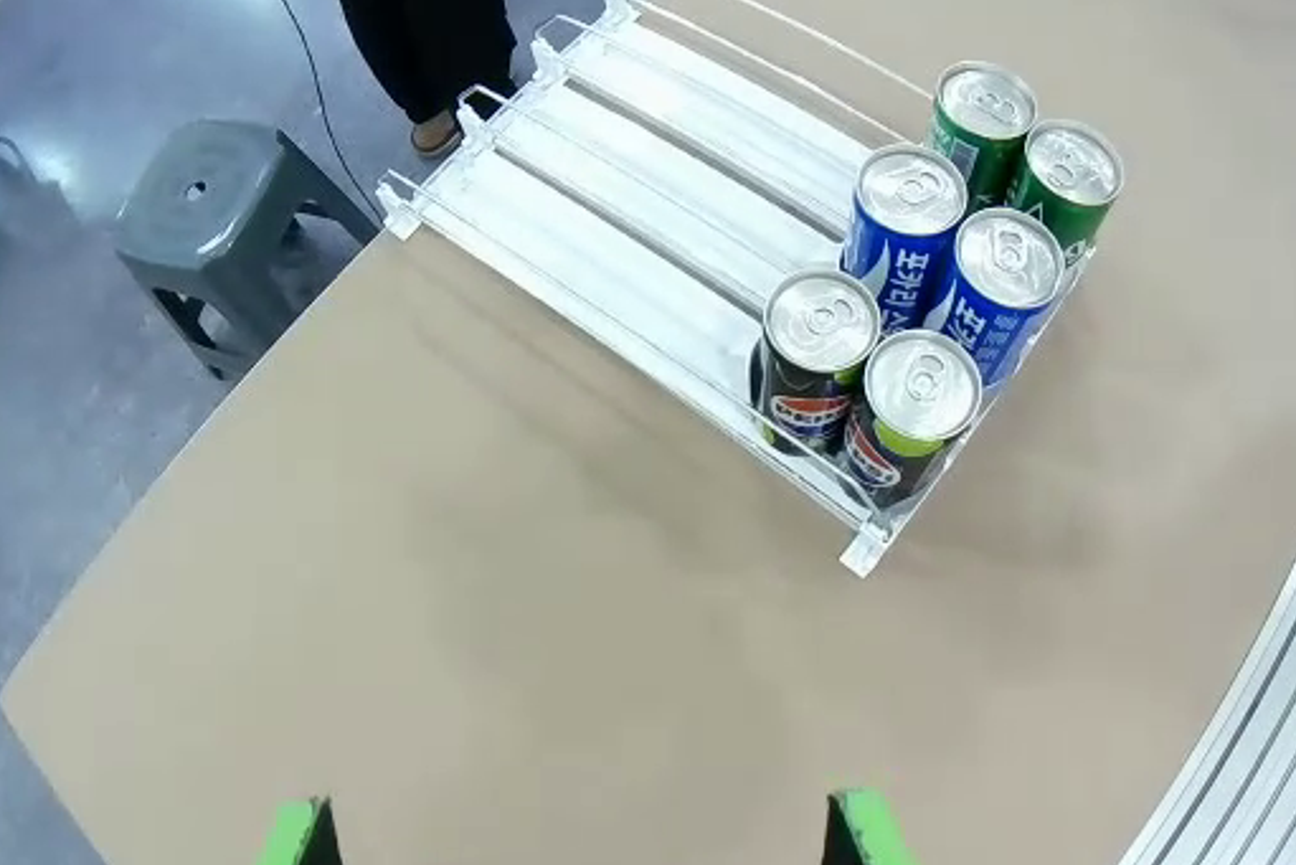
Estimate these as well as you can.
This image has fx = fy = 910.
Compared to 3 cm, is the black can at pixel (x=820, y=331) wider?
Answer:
Yes
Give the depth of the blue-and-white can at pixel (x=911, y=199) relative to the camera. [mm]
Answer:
377 mm
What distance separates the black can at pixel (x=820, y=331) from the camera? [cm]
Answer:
39 cm
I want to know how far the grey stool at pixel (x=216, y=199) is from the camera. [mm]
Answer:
1203 mm
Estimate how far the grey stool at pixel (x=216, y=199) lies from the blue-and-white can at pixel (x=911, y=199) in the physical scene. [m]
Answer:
1.12 m
